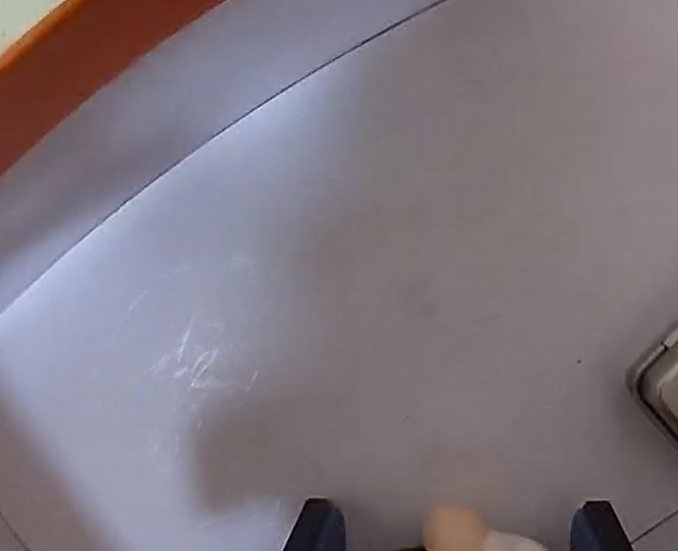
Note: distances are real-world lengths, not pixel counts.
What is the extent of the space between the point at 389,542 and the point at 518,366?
44 mm

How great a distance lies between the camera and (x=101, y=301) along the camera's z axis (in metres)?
0.119

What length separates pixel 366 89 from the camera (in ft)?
0.372

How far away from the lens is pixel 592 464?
11.4 cm

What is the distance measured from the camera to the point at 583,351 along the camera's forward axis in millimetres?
113

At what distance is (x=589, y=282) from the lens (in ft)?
0.367

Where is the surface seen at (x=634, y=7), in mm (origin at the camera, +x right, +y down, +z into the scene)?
(56, -56, 109)

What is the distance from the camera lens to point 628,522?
0.115 m

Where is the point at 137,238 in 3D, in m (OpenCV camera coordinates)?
(-0.039, -0.008, 0.118)

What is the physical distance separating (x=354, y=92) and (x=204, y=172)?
32mm

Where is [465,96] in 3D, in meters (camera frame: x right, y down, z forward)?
(0.022, -0.034, 0.112)

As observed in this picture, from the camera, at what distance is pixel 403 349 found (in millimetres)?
115

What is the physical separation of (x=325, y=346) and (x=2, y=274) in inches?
2.46

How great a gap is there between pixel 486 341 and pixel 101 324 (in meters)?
0.076

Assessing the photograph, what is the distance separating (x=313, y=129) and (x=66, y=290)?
5.8 cm

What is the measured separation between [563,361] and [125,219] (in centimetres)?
8.9

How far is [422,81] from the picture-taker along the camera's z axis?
112mm

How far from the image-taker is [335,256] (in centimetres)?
11.5
